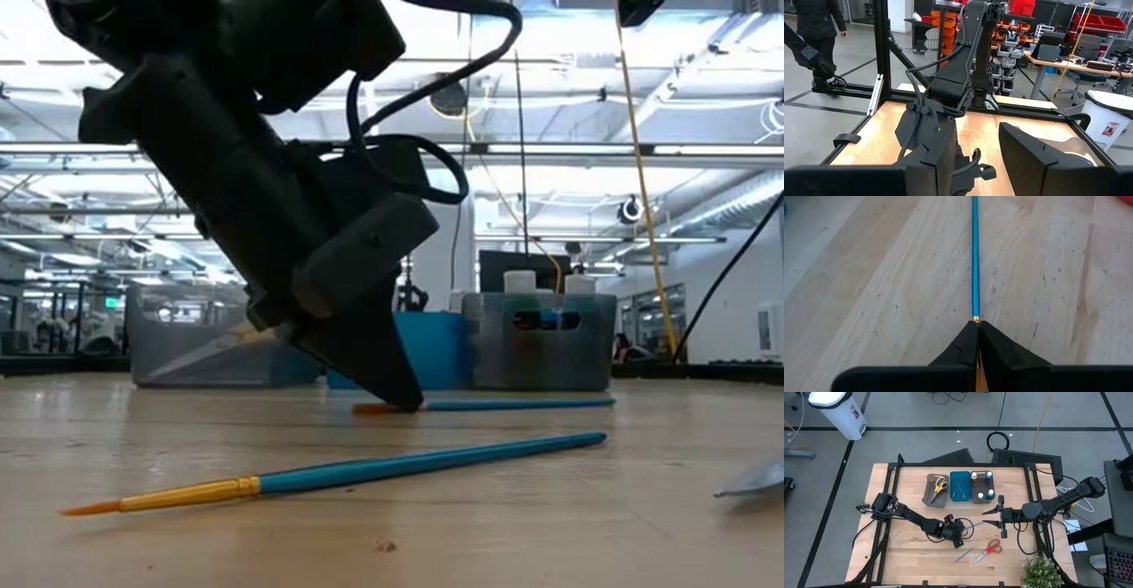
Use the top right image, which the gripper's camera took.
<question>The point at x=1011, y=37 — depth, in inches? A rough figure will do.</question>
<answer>It's about 80 in away.</answer>
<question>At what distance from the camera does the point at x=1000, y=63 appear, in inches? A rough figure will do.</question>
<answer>Close to 89 in.</answer>
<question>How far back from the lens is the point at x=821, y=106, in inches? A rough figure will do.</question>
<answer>81 in.</answer>
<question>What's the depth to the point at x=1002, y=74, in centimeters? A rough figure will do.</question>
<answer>228 cm or so.</answer>
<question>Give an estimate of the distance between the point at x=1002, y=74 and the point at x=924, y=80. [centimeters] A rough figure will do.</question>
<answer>approx 179 cm</answer>
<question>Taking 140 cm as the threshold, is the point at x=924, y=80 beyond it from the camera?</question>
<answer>nope</answer>
